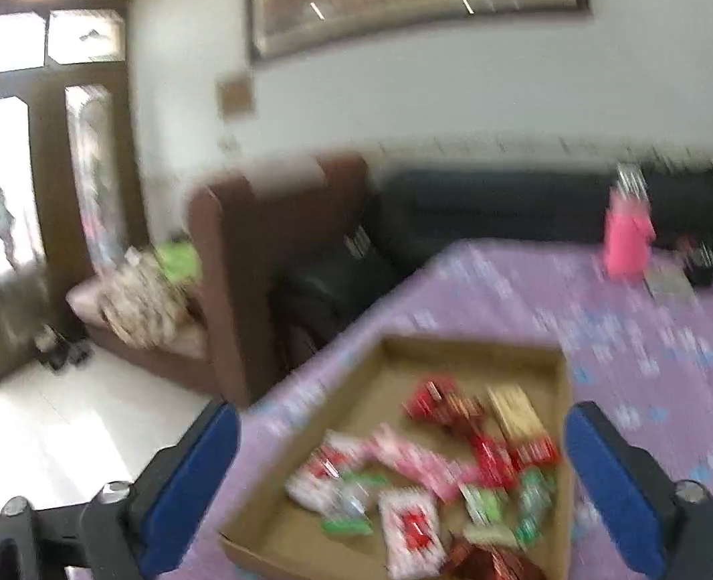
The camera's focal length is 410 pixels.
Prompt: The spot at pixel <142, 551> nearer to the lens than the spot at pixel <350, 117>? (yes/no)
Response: yes

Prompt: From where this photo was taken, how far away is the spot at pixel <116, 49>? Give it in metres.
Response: 2.56 meters

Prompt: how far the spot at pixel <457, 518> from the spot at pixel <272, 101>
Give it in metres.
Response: 2.39 meters

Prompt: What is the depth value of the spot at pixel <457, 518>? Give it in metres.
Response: 0.25 meters

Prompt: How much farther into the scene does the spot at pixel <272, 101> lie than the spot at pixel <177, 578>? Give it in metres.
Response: 1.99 meters

